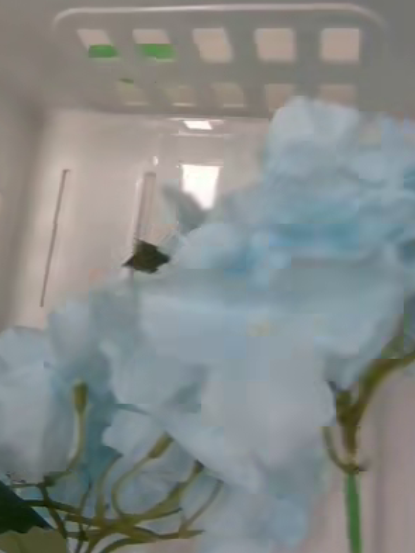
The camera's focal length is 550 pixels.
(1) How far does the point at (x=193, y=33) lie from the point of view of this shot?
Solution: It's roughly 21.0 centimeters from the lens.
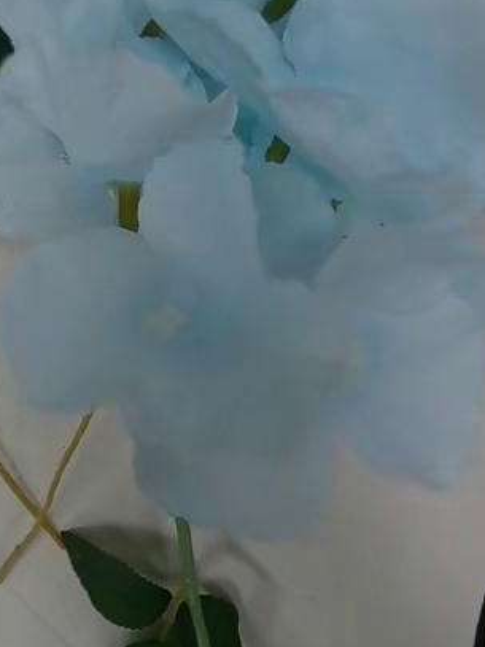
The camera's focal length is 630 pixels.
(2) How far does the point at (x=232, y=554) lie from the point of view of this shot?
Solution: It's roughly 27.1 centimeters from the lens.
